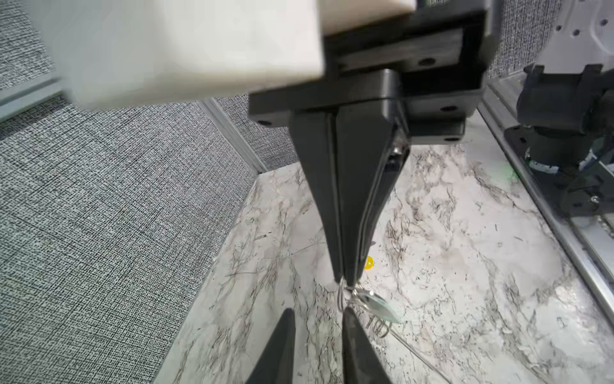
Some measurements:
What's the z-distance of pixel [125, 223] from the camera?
49.1 cm

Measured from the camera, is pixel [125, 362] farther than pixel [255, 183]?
No

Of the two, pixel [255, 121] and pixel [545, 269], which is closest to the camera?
Pixel [255, 121]

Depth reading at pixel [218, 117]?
75.2 cm

